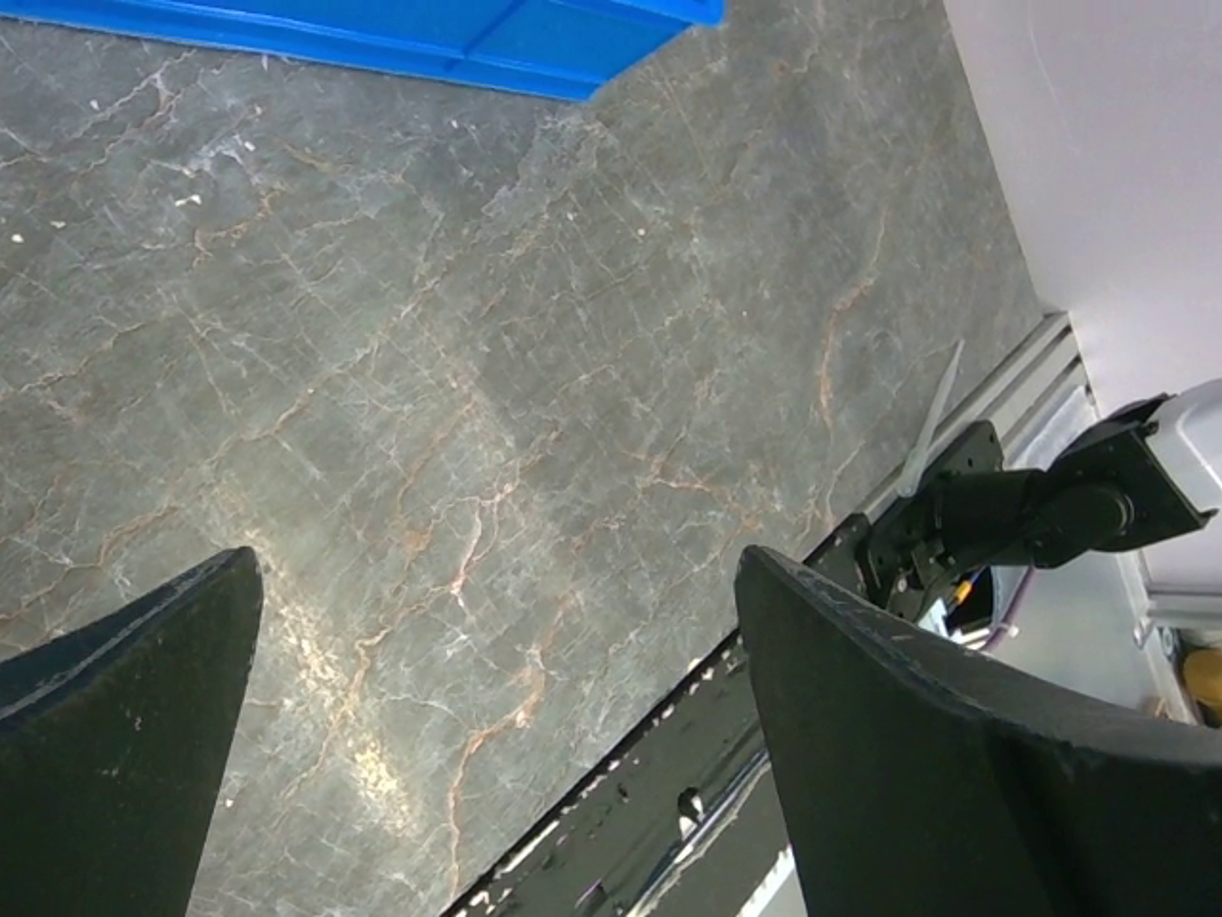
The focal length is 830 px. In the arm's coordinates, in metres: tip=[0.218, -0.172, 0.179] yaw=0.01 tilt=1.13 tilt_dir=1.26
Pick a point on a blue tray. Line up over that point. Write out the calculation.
Blue tray: at (526, 46)
Spot straight below the gripper: (230, 575)
Error right in the image ~ 0.103 m
Error up in the image ~ 0.222 m
Image right, in the arm's axes = (cos(yaw), sin(yaw)) = (cos(0.01), sin(0.01)) = (1.000, 0.010)
Image up, in the arm's axes = (-sin(yaw), cos(yaw)) = (-0.010, 1.000)
Move = error right * image right + error up * image up = 0.103 * (1.000, 0.010) + 0.222 * (-0.010, 1.000) = (0.101, 0.223) m
Target = tip + move = (0.218, -0.172) + (0.101, 0.223) = (0.319, 0.051) m
Distance to move = sqrt(0.101**2 + 0.223**2) = 0.245 m
Already lined up (within 0.02 m)? 0.245 >= 0.02, so no
